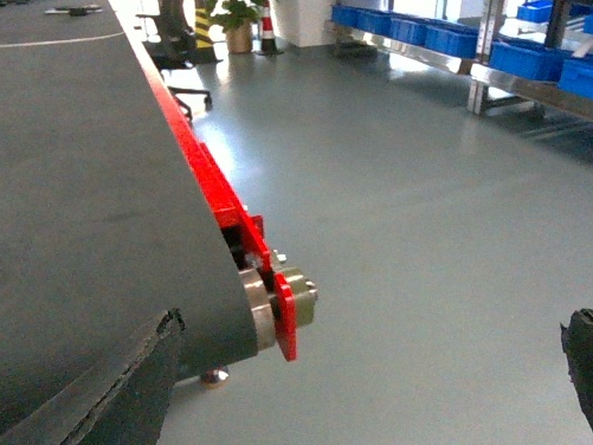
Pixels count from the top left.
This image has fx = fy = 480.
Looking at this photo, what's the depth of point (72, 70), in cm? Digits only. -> 116.1
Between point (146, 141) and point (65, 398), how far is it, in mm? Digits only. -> 754
